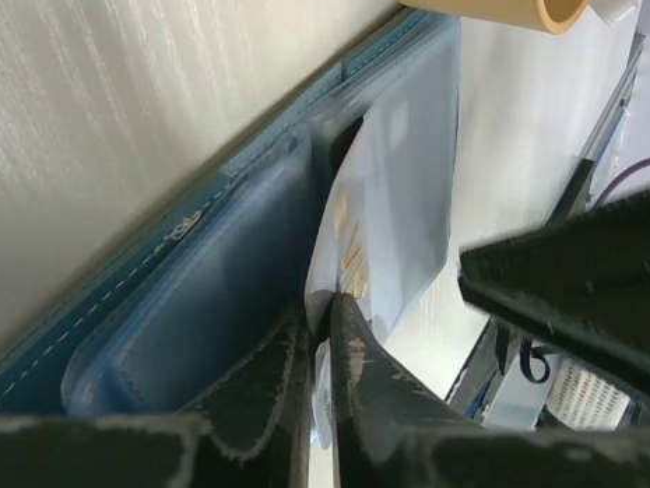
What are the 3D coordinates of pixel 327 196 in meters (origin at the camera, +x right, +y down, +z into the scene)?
(0.001, -0.011, 0.138)

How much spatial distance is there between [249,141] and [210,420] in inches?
2.35

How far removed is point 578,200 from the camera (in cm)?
50.4

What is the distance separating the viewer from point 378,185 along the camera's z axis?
0.508 ft

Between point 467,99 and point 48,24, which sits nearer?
point 48,24

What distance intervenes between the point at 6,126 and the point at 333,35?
0.254ft

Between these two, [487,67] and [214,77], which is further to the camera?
[487,67]

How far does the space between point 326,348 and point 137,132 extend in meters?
0.065

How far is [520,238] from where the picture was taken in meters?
0.198

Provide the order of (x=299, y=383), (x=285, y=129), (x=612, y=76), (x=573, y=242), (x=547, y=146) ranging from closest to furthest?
(x=299, y=383), (x=285, y=129), (x=573, y=242), (x=547, y=146), (x=612, y=76)

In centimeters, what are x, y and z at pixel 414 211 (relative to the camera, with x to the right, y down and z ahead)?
(2.7, -1.0, 18.1)

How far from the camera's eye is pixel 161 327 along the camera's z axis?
0.100 m

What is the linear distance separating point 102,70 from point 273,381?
2.03 inches

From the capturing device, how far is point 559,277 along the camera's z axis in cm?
18.8

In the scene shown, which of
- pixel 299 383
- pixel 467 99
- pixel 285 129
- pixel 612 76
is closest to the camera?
pixel 299 383

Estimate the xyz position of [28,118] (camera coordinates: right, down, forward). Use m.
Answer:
(-0.039, -0.017, 0.079)

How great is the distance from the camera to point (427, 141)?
0.561ft

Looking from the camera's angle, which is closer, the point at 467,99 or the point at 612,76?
the point at 467,99

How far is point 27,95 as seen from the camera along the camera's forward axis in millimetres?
78

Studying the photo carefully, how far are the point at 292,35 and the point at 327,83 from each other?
0.015 meters

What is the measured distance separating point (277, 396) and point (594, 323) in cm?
12.9

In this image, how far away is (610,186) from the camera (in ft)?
2.428

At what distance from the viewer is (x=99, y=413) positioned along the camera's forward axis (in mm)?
92
